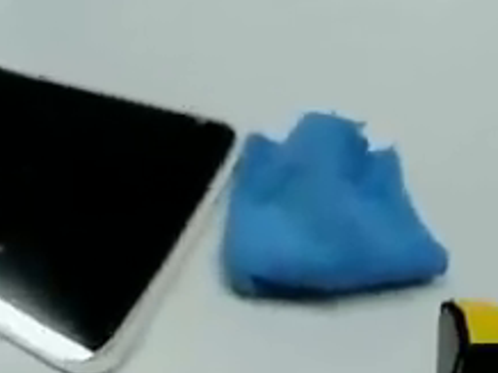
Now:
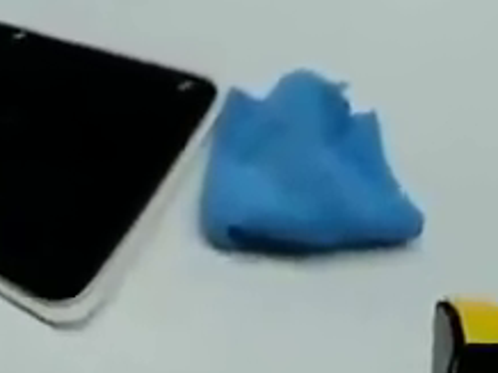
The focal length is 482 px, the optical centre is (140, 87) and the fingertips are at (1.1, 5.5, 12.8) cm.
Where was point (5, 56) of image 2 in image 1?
[22, 105]
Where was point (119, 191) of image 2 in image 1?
[140, 240]
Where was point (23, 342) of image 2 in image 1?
out of view
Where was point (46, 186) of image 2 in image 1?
[67, 237]
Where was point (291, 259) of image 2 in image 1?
[314, 303]
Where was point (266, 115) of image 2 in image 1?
[285, 158]
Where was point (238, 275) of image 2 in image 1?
[261, 322]
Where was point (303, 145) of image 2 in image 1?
[323, 187]
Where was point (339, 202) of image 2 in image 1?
[361, 244]
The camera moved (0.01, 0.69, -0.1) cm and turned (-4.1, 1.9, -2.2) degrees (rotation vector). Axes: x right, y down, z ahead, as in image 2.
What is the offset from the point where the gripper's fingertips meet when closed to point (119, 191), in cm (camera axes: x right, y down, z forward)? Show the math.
In image 1: (140, 240)
Lens distortion: too large to triangulate
Depth ≈ 22.2 cm
Right of the camera = (x - centre x) * depth / focal length = (119 - 140) * 22.2 / 482 = -1.0 cm
Down from the camera = (y - centre y) * depth / focal length = (191 - 87) * 22.2 / 482 = 4.8 cm
From the fingertips = (right, down, depth) - fingertips = (-1.0, 4.8, 22.2) - (1.1, 5.5, 12.8) = (-2.1, -0.7, 9.4) cm
Would closing now pinch that exact spot? no
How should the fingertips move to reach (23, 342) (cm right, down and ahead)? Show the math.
In image 1: out of view, so can't triangulate
Depth ≈ 17.1 cm
Right of the camera ≈ -4.7 cm
Down from the camera ≈ 10.2 cm
From the fingertips = (right, down, depth) - fingertips = (-4.7, 10.2, 17.1) - (1.1, 5.5, 12.8) = (-5.8, 4.7, 4.3) cm
Would closing now pinch that exact spot? no
